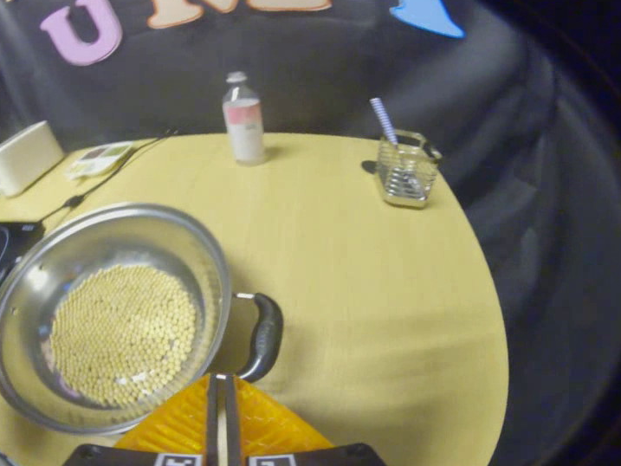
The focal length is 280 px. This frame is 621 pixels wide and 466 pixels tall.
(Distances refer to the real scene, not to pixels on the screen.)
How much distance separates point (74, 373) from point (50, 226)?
35.7cm

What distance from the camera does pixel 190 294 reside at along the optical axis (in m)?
0.259

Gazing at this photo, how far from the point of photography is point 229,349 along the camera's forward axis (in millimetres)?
233

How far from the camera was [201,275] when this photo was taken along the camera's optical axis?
24.5cm

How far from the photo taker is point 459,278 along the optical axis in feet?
1.080

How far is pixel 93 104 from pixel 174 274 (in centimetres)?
67.0

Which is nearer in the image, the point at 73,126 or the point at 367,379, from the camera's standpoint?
the point at 367,379

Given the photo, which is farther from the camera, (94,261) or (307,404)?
(94,261)

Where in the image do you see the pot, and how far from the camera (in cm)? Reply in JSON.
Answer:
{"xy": [106, 319], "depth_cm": 22.4}

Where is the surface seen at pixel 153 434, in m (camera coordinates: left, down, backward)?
(0.051, 0.084, -0.064)

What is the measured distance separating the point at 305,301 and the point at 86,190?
0.504 m

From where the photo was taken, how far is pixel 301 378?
0.220 meters

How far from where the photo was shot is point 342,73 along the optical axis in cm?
49.9

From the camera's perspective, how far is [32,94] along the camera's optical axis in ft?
1.379

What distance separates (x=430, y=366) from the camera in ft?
0.779

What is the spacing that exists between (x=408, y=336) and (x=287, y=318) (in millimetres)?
133

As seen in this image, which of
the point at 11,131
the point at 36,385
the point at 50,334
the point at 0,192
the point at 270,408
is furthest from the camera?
the point at 11,131

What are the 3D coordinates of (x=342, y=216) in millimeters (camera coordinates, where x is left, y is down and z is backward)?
(-47, -28, -399)
